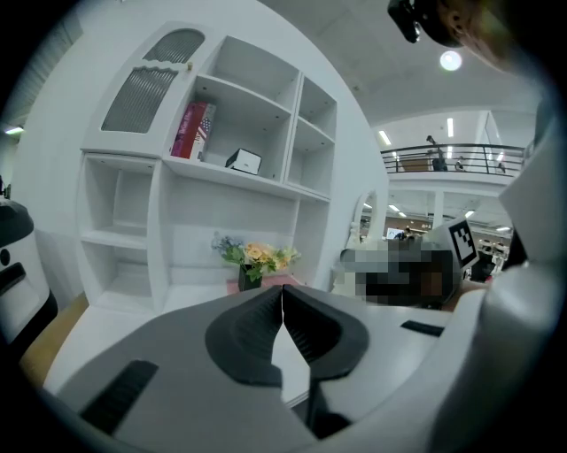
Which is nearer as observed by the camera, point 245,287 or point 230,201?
point 245,287

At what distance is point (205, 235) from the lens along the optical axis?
592 mm

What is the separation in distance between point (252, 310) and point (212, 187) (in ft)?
2.091

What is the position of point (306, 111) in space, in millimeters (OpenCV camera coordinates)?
(162, -752, 732)

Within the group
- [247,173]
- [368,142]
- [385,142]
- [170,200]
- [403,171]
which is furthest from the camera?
[385,142]

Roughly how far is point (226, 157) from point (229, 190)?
0.543 feet

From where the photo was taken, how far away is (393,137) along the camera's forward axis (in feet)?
10.527

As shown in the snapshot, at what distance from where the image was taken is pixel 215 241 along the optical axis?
52.5cm

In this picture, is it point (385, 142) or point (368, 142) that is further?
point (385, 142)

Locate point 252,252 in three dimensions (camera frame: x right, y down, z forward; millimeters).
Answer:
(-104, 100, 439)

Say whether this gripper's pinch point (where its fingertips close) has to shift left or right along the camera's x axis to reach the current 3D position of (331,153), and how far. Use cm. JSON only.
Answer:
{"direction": "right", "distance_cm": 25.2}

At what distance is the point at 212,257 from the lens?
617mm

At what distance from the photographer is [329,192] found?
2.115 feet

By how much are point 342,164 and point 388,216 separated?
4.715 m

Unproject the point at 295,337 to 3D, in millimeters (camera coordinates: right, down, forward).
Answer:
(10, 91, 87)

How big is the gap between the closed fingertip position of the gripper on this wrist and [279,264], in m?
0.361

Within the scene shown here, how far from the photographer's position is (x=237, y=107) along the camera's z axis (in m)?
0.441

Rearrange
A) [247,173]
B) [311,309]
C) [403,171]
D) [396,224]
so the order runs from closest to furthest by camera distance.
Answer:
[311,309]
[247,173]
[403,171]
[396,224]

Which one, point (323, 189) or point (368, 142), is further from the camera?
point (368, 142)

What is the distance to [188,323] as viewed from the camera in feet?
0.161

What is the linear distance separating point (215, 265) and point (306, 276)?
0.500 m

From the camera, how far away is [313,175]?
74.6 cm

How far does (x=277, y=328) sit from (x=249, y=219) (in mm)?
636

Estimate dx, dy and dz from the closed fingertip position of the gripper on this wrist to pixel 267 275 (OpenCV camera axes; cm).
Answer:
(-9.9, 27.1, 67.7)

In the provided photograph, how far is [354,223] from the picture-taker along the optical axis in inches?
48.55

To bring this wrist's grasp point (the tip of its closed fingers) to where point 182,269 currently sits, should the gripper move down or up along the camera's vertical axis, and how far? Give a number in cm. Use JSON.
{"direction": "down", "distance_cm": 16.6}

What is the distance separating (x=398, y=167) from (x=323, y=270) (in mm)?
4397
